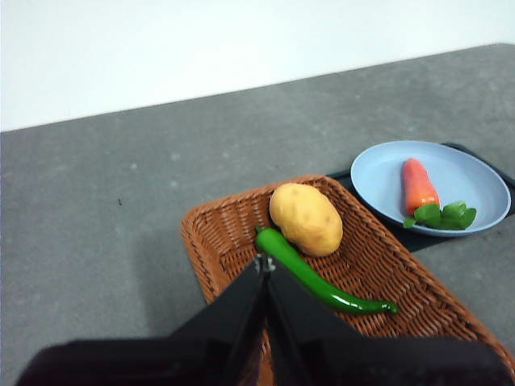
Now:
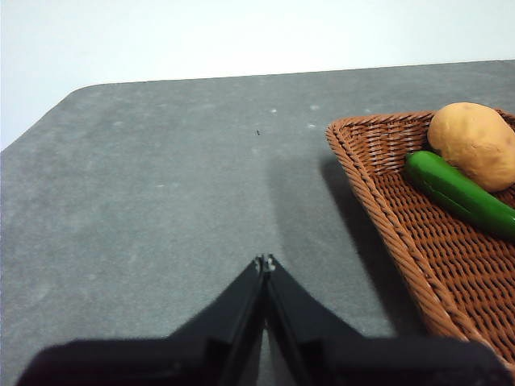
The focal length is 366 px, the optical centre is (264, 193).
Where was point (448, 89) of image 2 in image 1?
[294, 117]
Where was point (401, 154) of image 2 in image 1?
[253, 226]
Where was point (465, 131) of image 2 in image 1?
[294, 216]
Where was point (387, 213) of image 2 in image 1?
hidden
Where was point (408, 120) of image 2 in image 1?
[253, 198]
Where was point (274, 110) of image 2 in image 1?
[134, 166]
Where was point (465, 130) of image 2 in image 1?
[294, 215]
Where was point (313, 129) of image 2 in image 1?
[176, 188]
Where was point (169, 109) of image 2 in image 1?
[15, 179]
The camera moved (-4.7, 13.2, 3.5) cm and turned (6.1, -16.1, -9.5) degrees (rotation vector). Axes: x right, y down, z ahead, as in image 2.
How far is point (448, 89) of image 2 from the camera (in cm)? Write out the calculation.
In image 1: (294, 117)
Lens distortion: small
Without the rotation = (294, 117) rotated by (-6.1, 16.1, 9.5) degrees = (411, 168)
Disparity in y = 168 - 89 = 79 px
Pixels from centre = 168 - 193 = -25 px
Depth = (focal length * move down - pixels from centre * move ahead) / disparity = (366 * 13.2 - (-25) * 3.5) / 79 = (4831.2 - (-87.5)) / 79 = 4918.7 / 79 = 62.3 cm
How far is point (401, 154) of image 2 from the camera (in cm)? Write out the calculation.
In image 1: (253, 226)
Lens distortion: small
Without the rotation = (253, 226) rotated by (-6.1, 16.1, 9.5) degrees = (349, 274)
Disparity in y = 274 - 154 = 120 px
Pixels from centre = 274 - 193 = 81 px
Depth = (focal length * move down - pixels from centre * move ahead) / disparity = (366 * 13.2 - 81 * 3.5) / 120 = (4831.2 - 283.5) / 120 = 4547.7 / 120 = 37.9 cm
